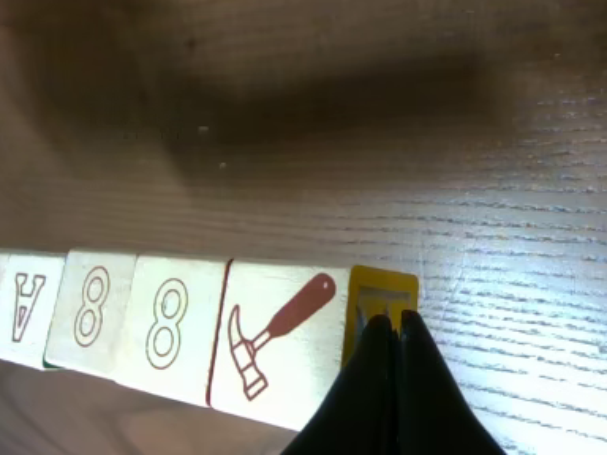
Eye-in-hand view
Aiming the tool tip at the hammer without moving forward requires 0.014m left and 0.004m up.
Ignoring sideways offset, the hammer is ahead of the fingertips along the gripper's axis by 0.013m.
